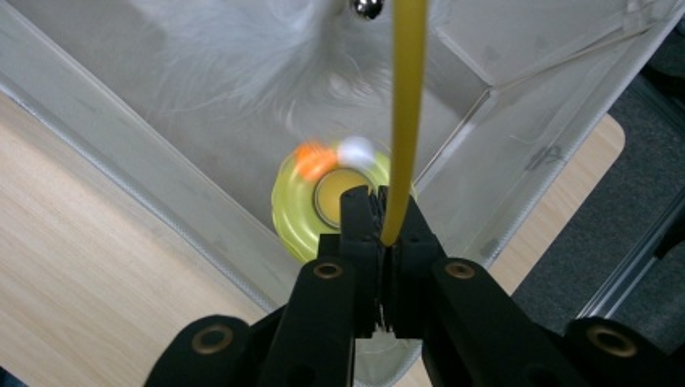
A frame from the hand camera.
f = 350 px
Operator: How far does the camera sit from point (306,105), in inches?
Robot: 14.1 in.
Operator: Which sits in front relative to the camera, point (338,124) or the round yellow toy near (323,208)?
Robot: The round yellow toy near (323,208) is closer.
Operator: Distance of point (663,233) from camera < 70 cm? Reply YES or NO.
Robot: NO
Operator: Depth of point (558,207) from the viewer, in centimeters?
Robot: The camera is 38.0 cm from point (558,207).
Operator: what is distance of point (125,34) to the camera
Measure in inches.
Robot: Maybe 13.6 in.
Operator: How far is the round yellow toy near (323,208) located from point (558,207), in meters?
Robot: About 0.317 m.
